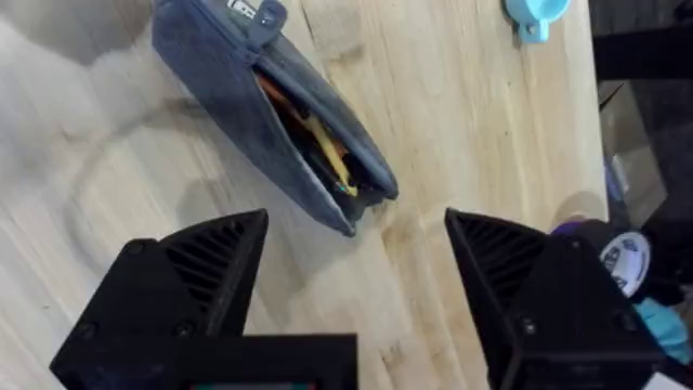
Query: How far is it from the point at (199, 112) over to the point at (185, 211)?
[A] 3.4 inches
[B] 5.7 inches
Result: A
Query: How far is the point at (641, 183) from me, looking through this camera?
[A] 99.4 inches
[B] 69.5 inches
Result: B
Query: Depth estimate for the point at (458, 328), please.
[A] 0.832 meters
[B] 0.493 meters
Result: B
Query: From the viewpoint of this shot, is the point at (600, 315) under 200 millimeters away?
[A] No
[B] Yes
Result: B
